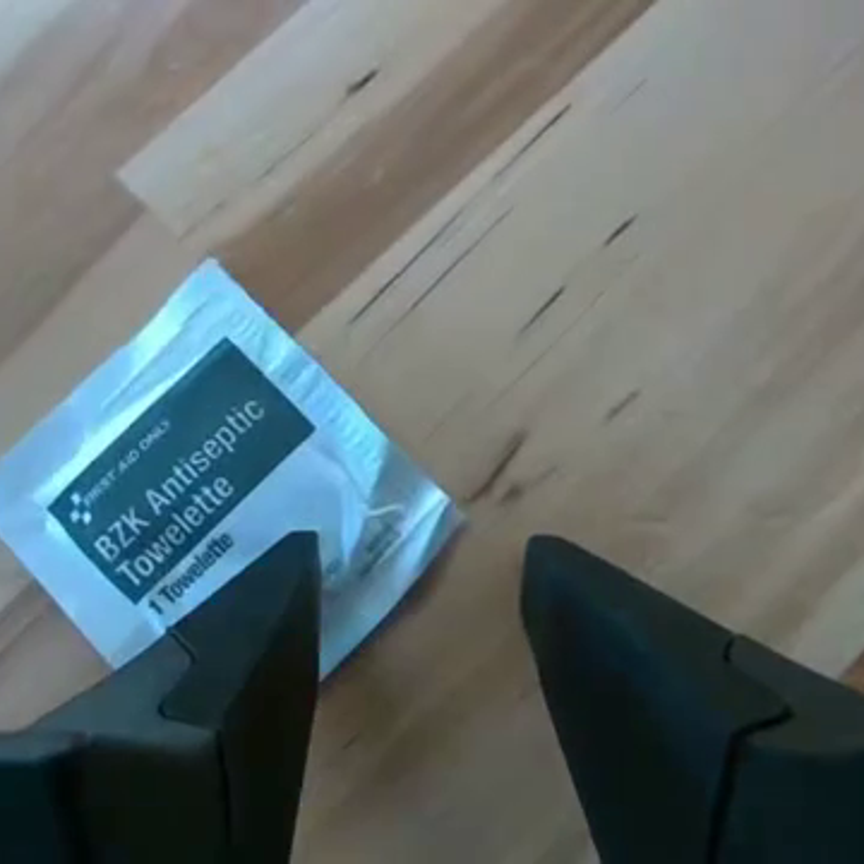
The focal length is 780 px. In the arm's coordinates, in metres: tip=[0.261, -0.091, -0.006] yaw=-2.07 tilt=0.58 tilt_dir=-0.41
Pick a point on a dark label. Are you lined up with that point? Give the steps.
Dark label: pixel (202, 490)
Going straight down, the gripper lands at: (437, 575)
Offset right in the picture: about -0.033 m
Offset up in the picture: about 0.013 m
Picture right, in the arm's axes = (cos(yaw), sin(yaw)) = (cos(-2.07), sin(-2.07)) = (-0.479, -0.878)
Picture up, in the arm's axes = (-sin(yaw), cos(yaw)) = (0.878, -0.479)
Move = offset right * picture right + offset up * picture up = -0.033 * (-0.479, -0.878) + 0.013 * (0.878, -0.479) = (0.027, 0.023) m
Goal = tip + move = (0.261, -0.091) + (0.027, 0.023) = (0.288, -0.068) m
Length of the move = sqrt(0.027^2 + 0.023^2) = 0.035 m
Lined up (within 0.02 m)? 0.035 >= 0.02, so no
